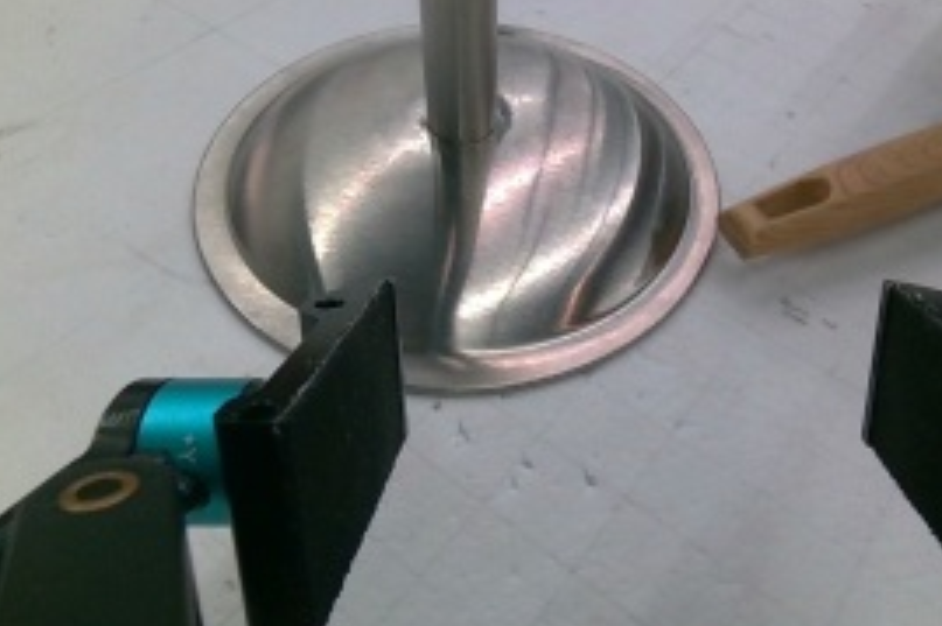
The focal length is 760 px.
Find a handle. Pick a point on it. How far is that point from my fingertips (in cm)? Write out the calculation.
Where the fingertips would meet: pixel (628, 344), depth ~ 11.4 cm
Handle: pixel (926, 166), depth ~ 21.4 cm
Forward = object depth - fingertip depth = 21.4 - 11.4 = 10.0 cm
Right of the fingertips ~ 9.3 cm
Down from the fingertips ~ -4.4 cm
Distance = sqrt(forward**2 + right**2 + down**2) = sqrt(10.0**2 + 9.3**2 + (-4.4)**2) = 14.3 cm
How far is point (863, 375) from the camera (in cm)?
19.3
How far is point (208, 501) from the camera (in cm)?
7.7
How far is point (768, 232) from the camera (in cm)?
20.0
